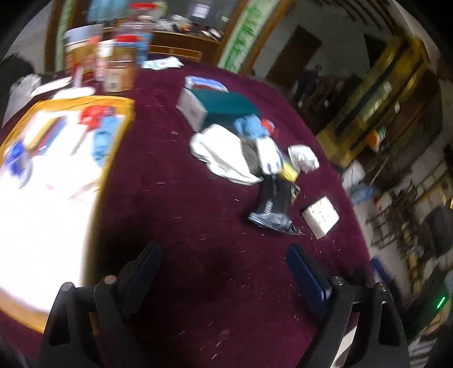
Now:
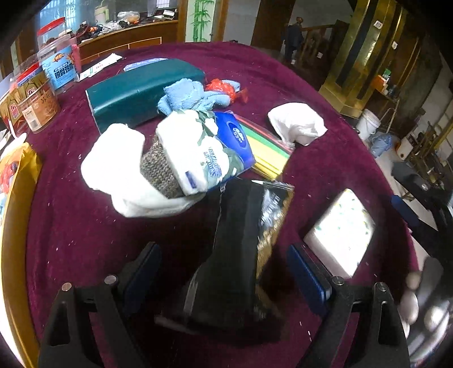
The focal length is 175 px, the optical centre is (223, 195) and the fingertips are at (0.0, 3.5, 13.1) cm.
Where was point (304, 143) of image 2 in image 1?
[305, 171]
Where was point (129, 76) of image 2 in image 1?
[222, 98]
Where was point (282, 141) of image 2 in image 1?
[294, 166]
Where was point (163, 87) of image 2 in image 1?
[243, 115]
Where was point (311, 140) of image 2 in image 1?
[309, 171]
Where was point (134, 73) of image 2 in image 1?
[222, 96]
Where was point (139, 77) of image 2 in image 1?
[228, 102]
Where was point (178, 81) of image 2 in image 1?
[251, 115]
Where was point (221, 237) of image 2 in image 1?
[277, 193]
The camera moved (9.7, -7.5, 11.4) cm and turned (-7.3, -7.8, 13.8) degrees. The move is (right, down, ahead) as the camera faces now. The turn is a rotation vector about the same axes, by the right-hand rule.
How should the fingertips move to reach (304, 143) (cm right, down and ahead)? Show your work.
In image 1: (305, 171)
Lens distortion: too large to triangulate
Depth ≈ 18.4 cm
Right of the camera ≈ 9.5 cm
Down from the camera ≈ -6.1 cm
From the fingertips = (right, down, depth) - fingertips = (9.5, -6.1, 18.4) - (0.0, 3.5, 13.1) = (9.5, -9.6, 5.3) cm
Would the fingertips close on that exact spot? no
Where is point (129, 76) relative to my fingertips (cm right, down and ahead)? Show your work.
In image 1: (222, 98)
Lens distortion: too large to triangulate
Depth ≈ 15.5 cm
Right of the camera ≈ -11.7 cm
Down from the camera ≈ -14.7 cm
From the fingertips = (right, down, depth) - fingertips = (-11.7, -14.7, 15.5) - (0.0, 3.5, 13.1) = (-11.7, -18.2, 2.4) cm
Would the fingertips close on that exact spot? no
